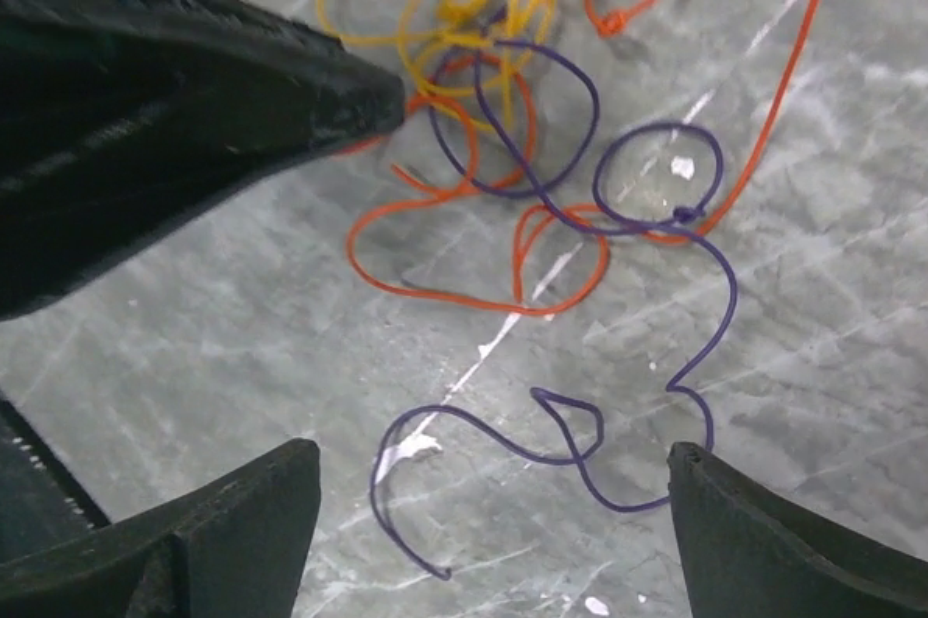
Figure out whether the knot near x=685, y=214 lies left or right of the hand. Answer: Right
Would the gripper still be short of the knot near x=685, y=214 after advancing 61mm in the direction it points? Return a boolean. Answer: True
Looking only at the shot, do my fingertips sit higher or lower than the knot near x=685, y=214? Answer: Lower
